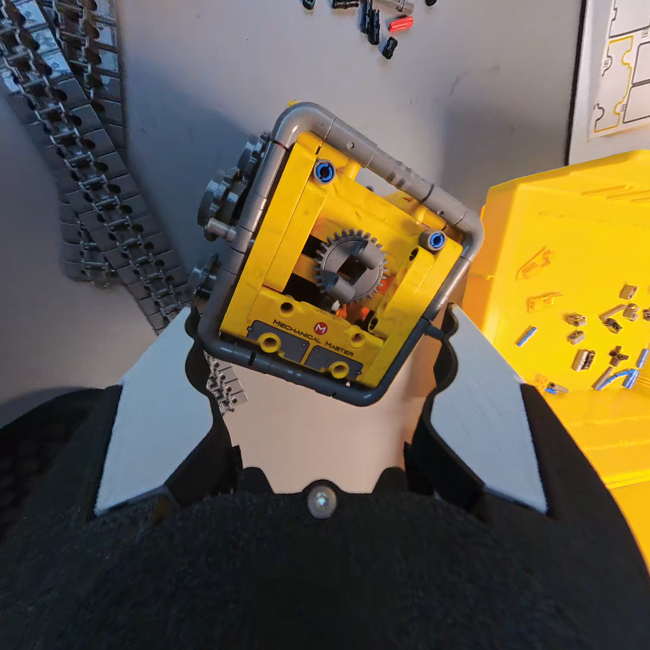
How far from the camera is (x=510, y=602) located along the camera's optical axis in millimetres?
40

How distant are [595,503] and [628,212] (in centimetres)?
28.2

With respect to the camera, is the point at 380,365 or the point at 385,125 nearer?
the point at 380,365

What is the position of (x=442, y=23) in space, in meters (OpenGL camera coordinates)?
(0.080, 0.206, -0.187)

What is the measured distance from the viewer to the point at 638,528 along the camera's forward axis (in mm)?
332

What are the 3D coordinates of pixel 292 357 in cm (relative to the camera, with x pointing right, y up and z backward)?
(-1.3, -1.3, -11.2)

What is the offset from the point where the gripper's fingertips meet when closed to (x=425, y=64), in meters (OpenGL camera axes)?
(0.071, 0.169, -0.039)

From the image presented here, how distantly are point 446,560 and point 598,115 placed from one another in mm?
342

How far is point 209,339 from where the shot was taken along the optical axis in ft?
0.35

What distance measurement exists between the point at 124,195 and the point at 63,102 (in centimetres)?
5.0

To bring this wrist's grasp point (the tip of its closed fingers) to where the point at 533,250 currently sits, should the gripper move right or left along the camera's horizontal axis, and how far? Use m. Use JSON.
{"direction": "right", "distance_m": 0.191}

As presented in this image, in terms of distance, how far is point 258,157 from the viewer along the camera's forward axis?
10.3 cm

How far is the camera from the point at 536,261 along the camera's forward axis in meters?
0.25

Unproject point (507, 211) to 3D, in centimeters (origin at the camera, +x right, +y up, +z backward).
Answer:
(12.4, 7.7, -18.4)

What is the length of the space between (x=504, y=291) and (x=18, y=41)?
1.044ft

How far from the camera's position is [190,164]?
0.591 feet

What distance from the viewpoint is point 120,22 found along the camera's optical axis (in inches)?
6.05

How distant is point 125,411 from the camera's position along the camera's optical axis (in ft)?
0.24

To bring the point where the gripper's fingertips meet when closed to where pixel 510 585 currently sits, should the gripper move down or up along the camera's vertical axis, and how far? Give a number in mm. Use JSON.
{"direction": "down", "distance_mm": 55}

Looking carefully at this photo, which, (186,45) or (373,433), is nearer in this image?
(186,45)

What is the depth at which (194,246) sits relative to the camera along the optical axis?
0.20 m

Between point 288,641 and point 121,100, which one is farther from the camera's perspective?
point 121,100

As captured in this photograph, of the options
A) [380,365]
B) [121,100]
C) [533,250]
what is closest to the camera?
[380,365]

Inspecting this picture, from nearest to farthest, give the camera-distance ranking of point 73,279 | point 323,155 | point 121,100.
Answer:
point 323,155 → point 121,100 → point 73,279

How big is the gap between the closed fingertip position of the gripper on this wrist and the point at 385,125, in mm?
145

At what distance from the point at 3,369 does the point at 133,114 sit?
19.5 cm

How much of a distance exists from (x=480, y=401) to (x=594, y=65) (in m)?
0.30
